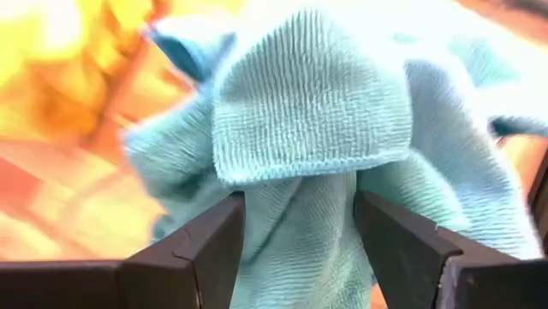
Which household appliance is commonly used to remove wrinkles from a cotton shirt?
A clothes iron
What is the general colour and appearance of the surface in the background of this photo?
The surface is a warm orange-brown and appears blurred and brightly lit.
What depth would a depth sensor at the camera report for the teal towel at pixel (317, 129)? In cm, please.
9.3 cm.
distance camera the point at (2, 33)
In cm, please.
15.9 cm from the camera.
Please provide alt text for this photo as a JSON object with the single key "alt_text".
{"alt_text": "A light teal ribbed cloth between two dark gripper fingers, above a blurred orange-brown surface."}
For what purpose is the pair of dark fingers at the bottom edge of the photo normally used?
They are normally used to grasp and hold objects.
